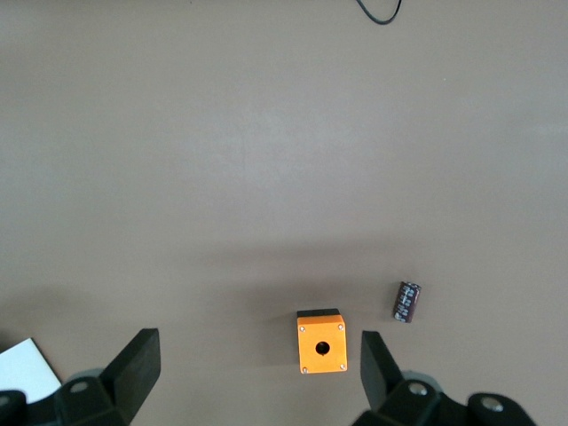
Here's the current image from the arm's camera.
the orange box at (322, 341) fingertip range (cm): 39.3
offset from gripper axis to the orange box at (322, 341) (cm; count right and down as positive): 7.0, 17.6
